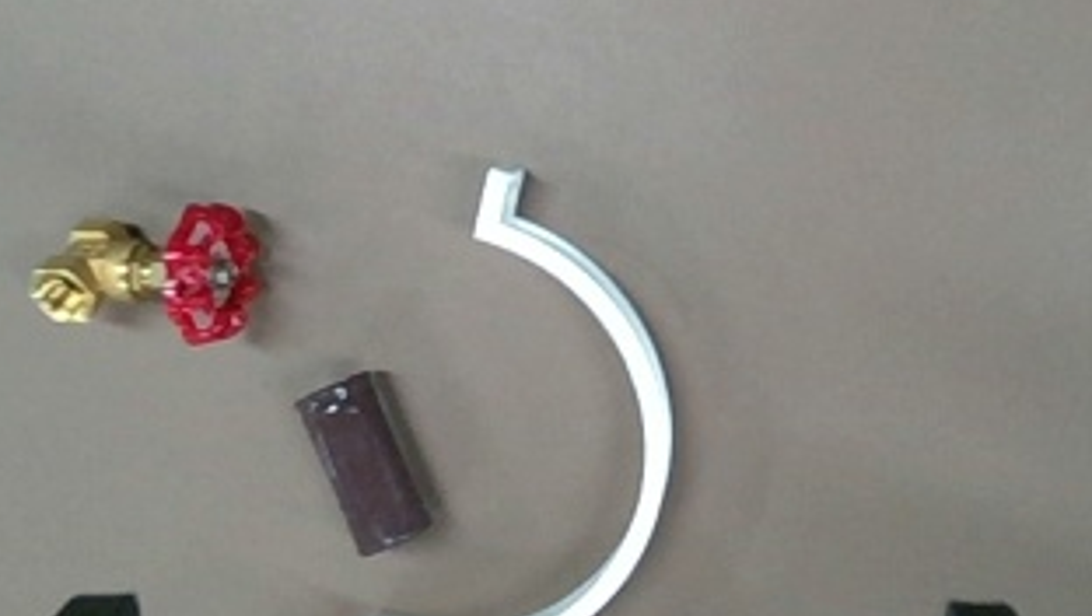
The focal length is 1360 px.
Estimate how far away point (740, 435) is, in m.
0.492
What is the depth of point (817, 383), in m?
0.488
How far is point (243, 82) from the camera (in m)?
0.513
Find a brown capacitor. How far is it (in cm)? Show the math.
Position in the image: (348, 418)
Edges: (333, 383), (401, 541)
Apparent size = sqrt((401 - 333)^2 + (541 - 383)^2) = 172 px
Real size: about 6.1 cm
Distance = focal length * real size / apparent size = 1360 * 6.1 / 172 = 48.2 cm
